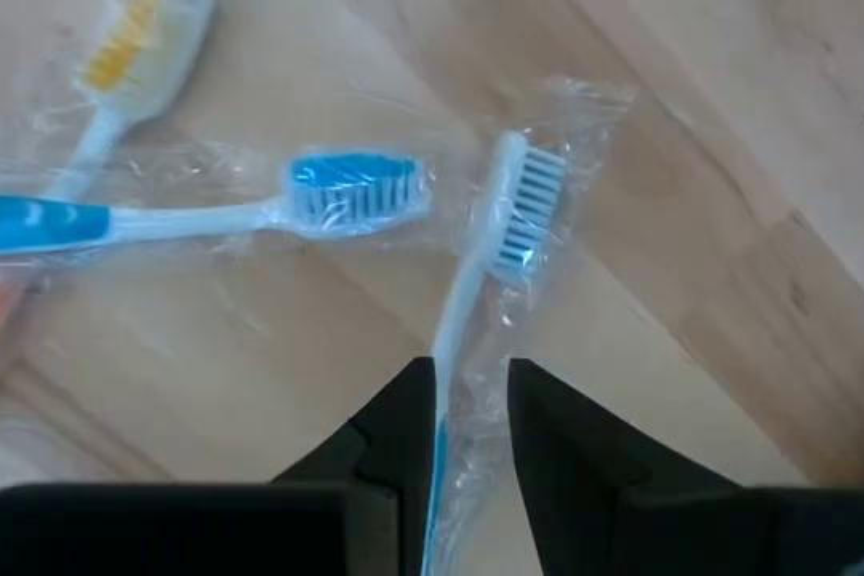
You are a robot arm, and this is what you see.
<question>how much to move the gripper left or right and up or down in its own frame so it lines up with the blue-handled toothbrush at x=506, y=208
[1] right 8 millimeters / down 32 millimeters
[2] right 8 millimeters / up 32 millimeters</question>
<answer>2</answer>
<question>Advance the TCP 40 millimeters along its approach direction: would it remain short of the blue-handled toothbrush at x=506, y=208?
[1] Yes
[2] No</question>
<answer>2</answer>
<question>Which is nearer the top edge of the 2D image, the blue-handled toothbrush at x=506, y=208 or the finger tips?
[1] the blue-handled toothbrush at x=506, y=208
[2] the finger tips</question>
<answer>1</answer>
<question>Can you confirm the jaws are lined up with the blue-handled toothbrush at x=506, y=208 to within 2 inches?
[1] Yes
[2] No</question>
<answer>1</answer>
